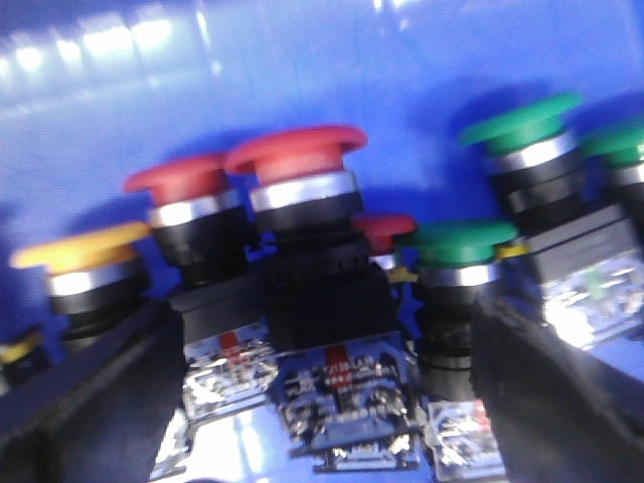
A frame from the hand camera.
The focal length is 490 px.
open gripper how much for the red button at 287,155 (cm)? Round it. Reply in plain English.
The red button at 287,155 is roughly 1 cm across.
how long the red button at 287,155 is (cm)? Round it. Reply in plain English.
The estimate for the length of the red button at 287,155 is 4 cm.
